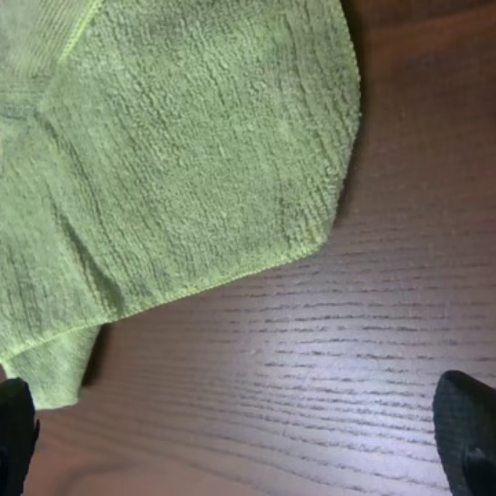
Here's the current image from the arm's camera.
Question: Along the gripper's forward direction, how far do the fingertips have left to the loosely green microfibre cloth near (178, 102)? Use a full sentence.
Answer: Counting only the direction the gripper points, the loosely green microfibre cloth near (178, 102) is ahead of the jaw tips by 12.7 cm.

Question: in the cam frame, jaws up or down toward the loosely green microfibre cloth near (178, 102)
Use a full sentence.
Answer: For the fingers to point right at the loosely green microfibre cloth near (178, 102), the wrist-cam view says move up.

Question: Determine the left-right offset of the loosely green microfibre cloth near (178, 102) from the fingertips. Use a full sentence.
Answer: The off-center distance of the loosely green microfibre cloth near (178, 102) from the gripper centerline is 2.0 cm to the left.

